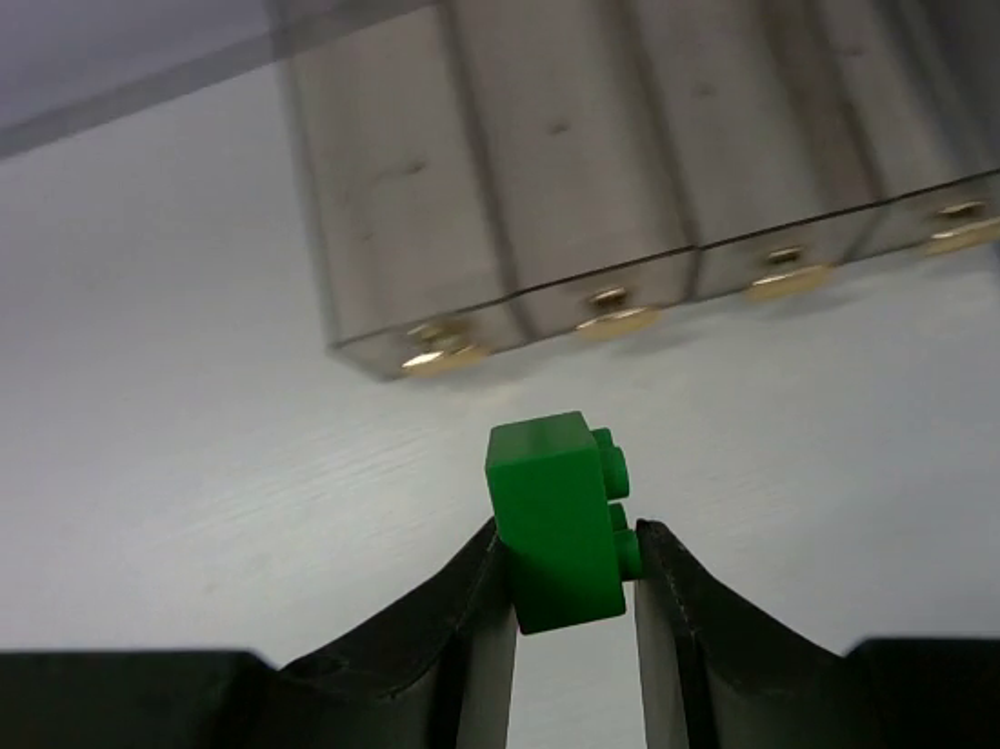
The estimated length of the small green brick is 4.0 cm.
